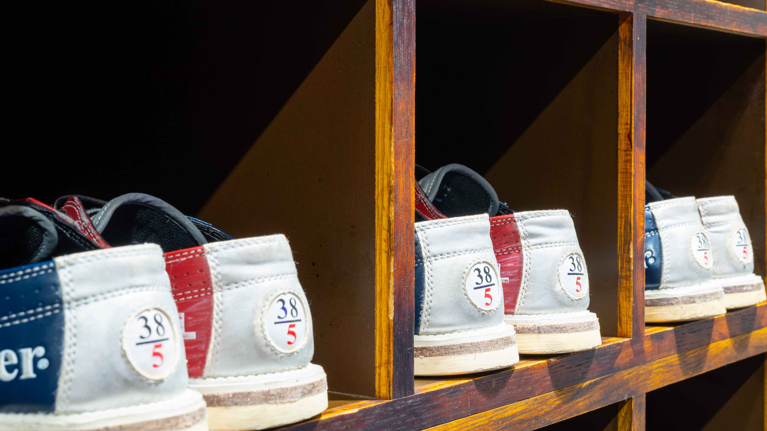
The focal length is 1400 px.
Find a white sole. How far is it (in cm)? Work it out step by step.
Pixel: (262, 399)
Edges: (207, 406), (327, 391)
Span in pixels = √((327 - 207)² + (406 - 391)²) = 121 px
Real span ≈ 5.4 cm
Distance = focal length · real span / span in pixels = 1400 · 5.4 / 121 = 62.5 cm
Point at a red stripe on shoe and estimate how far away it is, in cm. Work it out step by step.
Pixel: (192, 303)
Edges: (187, 248), (201, 377)
Span in pixels = √((201 - 187)² + (377 - 248)²) = 130 px
Real span ≈ 5.8 cm
Distance = focal length · real span / span in pixels = 1400 · 5.8 / 130 = 62.5 cm
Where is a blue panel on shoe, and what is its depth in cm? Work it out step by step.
Pixel: (17, 339)
Edges: (11, 412), (20, 267)
Span in pixels = √((20 - 11)² + (412 - 267)²) = 145 px
Real span ≈ 5.8 cm
Distance = focal length · real span / span in pixels = 1400 · 5.8 / 145 = 56.0 cm
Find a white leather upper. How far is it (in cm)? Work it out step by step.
Pixel: (105, 324)
Edges: (105, 408), (120, 246)
Span in pixels = √((120 - 105)² + (408 - 246)²) = 163 px
Real span ≈ 6.6 cm
Distance = focal length · real span / span in pixels = 1400 · 6.6 / 163 = 56.7 cm
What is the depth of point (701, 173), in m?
1.050
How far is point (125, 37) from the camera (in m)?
0.770
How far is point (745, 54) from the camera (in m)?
1.018
